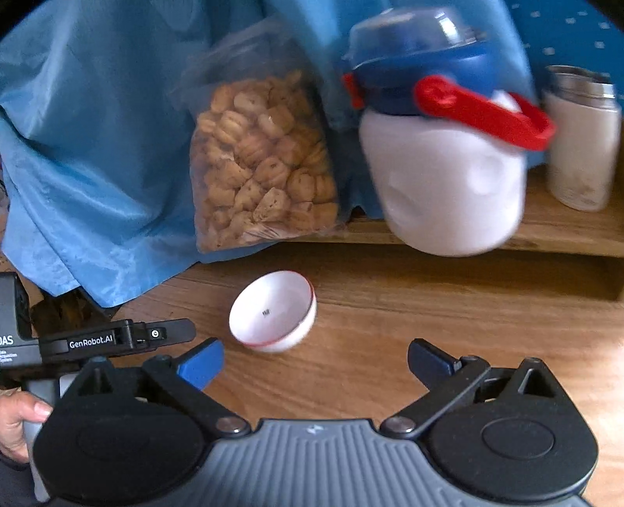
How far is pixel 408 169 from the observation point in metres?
0.154

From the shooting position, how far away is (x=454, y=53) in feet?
0.340

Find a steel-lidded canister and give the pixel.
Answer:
[580,144]

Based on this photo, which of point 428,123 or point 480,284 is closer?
point 428,123

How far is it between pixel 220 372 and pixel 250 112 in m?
0.247

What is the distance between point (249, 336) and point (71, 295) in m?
0.831

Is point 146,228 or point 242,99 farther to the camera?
point 146,228

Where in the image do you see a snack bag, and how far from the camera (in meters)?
(261, 164), 0.220 meters

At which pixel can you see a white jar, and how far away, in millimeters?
(441,175), 142 millimeters

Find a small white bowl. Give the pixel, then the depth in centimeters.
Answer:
[273, 314], 29.8 centimeters

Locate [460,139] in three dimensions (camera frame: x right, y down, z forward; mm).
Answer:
(73, -66, 122)

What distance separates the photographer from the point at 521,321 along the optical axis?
0.194 metres

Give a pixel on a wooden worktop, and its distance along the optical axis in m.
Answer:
[390, 331], 0.241 m

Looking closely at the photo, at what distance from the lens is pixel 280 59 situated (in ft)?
0.688

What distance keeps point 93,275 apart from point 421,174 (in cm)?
51.8

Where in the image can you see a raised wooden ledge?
(565,230)

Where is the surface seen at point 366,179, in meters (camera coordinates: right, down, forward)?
(0.045, -0.080, 0.245)

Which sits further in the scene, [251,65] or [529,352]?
[251,65]

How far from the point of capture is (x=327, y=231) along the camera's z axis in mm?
241

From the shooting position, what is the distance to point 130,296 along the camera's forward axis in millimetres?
449

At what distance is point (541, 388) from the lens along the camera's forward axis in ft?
0.205

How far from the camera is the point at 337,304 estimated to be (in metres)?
0.286

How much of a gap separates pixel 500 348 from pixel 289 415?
17.9cm
